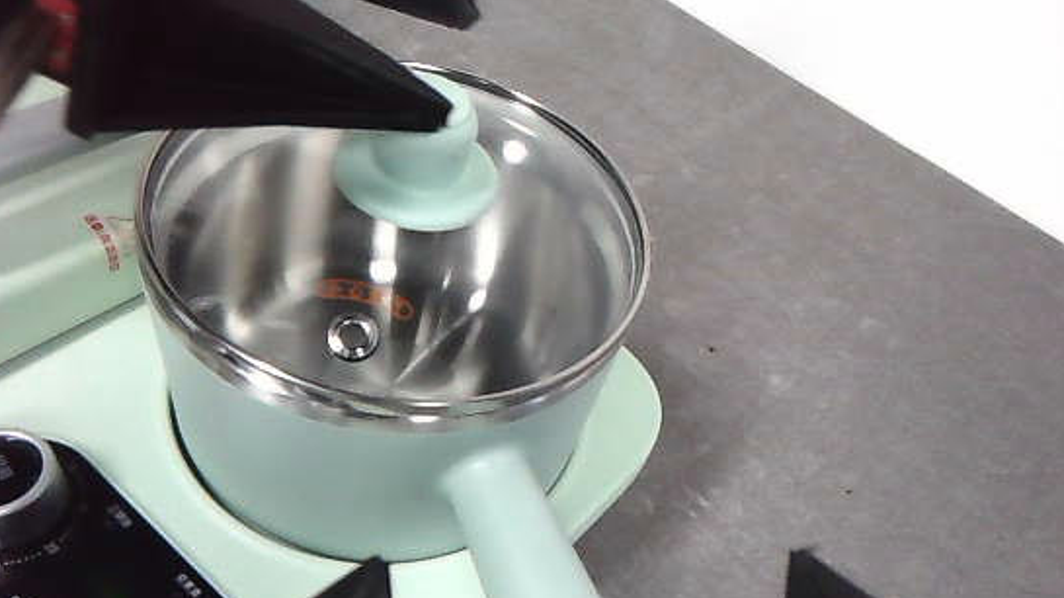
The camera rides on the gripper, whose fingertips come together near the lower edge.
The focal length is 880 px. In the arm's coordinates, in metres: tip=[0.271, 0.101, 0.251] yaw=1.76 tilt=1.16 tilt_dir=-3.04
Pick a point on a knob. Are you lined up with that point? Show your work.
Knob: at (6, 477)
Where the gripper would land if lowered vertically: below the image
Gap right in the image ≈ -0.151 m
Gap up in the image ≈ 0.100 m
Image right, in the arm's axes = (cos(yaw), sin(yaw)) = (cos(1.76), sin(1.76)) = (-0.188, 0.982)
Image up, in the arm's axes = (-sin(yaw), cos(yaw)) = (-0.982, -0.188)
Move = gap right × image right + gap up × image up = -0.151 × (-0.188, 0.982) + 0.100 × (-0.982, -0.188) = (-0.070, -0.167) m
Target = tip + move = (0.271, 0.101) + (-0.070, -0.167) = (0.201, -0.066) m
Distance to move = √((-0.070)² + (-0.167)²) = 0.181 m
Lined up (within 0.02 m)? 0.181 ≥ 0.02, so no
